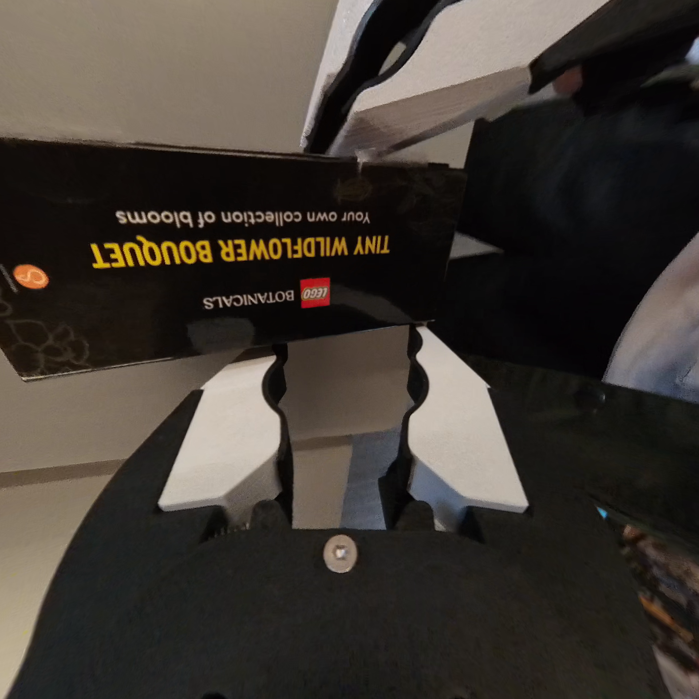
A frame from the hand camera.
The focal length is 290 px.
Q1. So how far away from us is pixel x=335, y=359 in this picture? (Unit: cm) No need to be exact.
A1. 24 centimeters

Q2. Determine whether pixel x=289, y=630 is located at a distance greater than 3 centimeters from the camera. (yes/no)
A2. Yes

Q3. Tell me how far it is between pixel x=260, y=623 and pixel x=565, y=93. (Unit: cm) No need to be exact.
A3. 15 centimeters

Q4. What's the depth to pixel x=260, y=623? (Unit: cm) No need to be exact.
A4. 4 centimeters

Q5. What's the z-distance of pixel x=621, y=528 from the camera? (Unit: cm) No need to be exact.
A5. 104 centimeters

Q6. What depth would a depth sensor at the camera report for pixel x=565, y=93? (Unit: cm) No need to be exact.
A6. 9 centimeters

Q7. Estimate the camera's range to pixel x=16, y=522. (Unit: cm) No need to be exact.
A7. 23 centimeters

